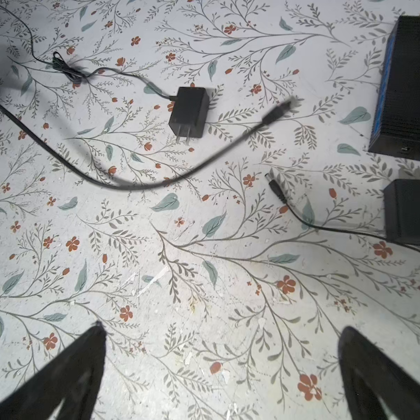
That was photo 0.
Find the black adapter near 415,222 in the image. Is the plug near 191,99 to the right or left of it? Left
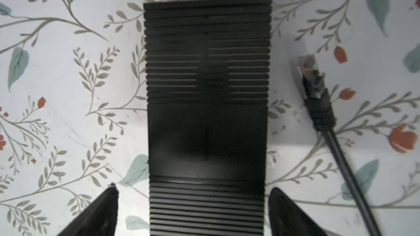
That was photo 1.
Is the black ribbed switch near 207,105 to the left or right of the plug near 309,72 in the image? Left
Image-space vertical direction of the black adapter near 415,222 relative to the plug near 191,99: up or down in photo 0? Down
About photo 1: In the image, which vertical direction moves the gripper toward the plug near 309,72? Up
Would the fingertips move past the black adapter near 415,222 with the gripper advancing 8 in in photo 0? Yes
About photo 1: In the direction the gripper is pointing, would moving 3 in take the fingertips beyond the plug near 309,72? Yes
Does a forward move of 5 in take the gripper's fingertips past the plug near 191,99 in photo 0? No
